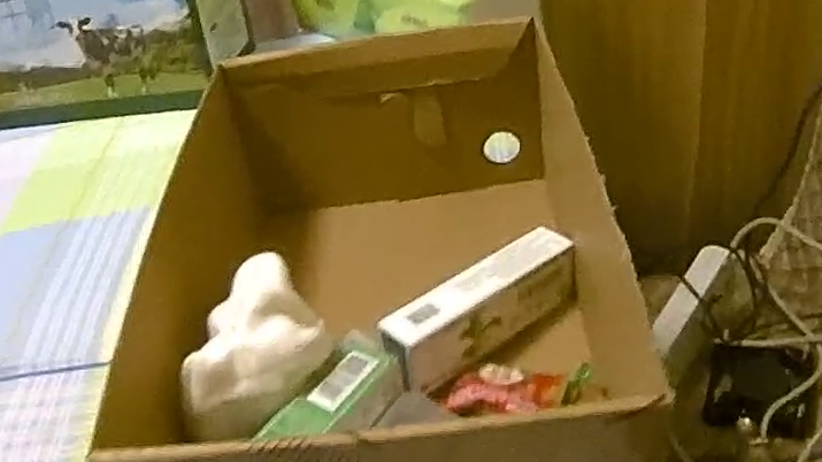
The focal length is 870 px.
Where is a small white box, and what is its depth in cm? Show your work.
Position in the image: (508, 290)
Edges: (464, 271), (507, 341)
Size in pixels = √((507 − 464)² + (341 − 271)²) = 82 px
Real size ≈ 4.7 cm
Distance = focal length × real size / size in pixels = 870 × 4.7 / 82 = 49.9 cm
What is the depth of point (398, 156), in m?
0.601
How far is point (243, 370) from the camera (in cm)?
40.0
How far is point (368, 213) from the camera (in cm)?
61.8
